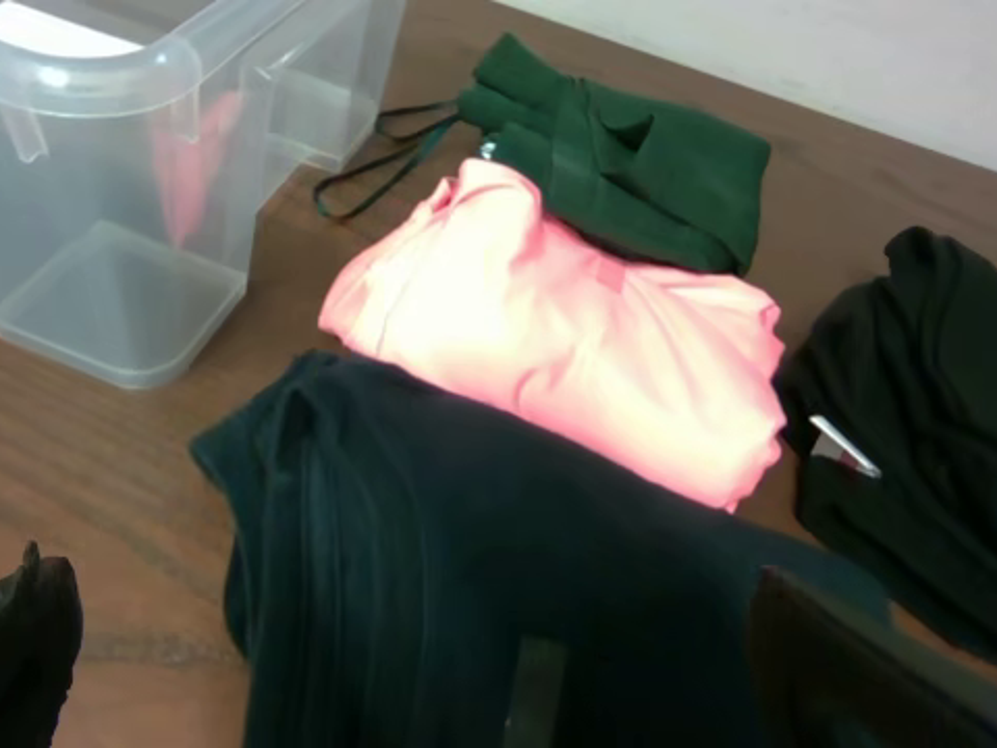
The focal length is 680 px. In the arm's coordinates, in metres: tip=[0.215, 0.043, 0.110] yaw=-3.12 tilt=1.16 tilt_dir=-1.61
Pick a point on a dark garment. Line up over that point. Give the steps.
Dark garment: pixel (937, 364)
Going straight down, the gripper lands: below the picture
Gap right in the picture ≈ 0.215 m
Gap up in the picture ≈ 0.138 m
Picture right, in the arm's axes = (cos(yaw), sin(yaw)) = (cos(-3.12), sin(-3.12)) = (-1.000, -0.022)
Picture up, in the arm's axes = (-sin(yaw), cos(yaw)) = (0.022, -1.000)
Move = gap right × picture right + gap up × picture up = 0.215 × (-1.000, -0.022) + 0.138 × (0.022, -1.000) = (-0.212, -0.143) m
Target = tip + move = (0.215, 0.043) + (-0.212, -0.143) = (0.003, -0.100) m
Distance to move = √((-0.212)² + (-0.143)²) = 0.256 m
Lined up before the move (within 0.02 m)? 0.256 ≥ 0.02, so no
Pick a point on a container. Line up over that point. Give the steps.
Container: pixel (32, 152)
Going straight down, the gripper lands: below the picture
Gap right in the picture ≈ -0.099 m
Gap up in the picture ≈ 0.121 m
Picture right, in the arm's axes = (cos(yaw), sin(yaw)) = (cos(-3.12), sin(-3.12)) = (-1.000, -0.022)
Picture up, in the arm's axes = (-sin(yaw), cos(yaw)) = (0.022, -1.000)
Move = gap right × picture right + gap up × picture up = -0.099 × (-1.000, -0.022) + 0.121 × (0.022, -1.000) = (0.102, -0.119) m
Target = tip + move = (0.215, 0.043) + (0.102, -0.119) = (0.317, -0.076) m
Distance to move = √(0.102² + (-0.119)²) = 0.157 m
Lined up before the move (within 0.02 m)? 0.157 ≥ 0.02, so no
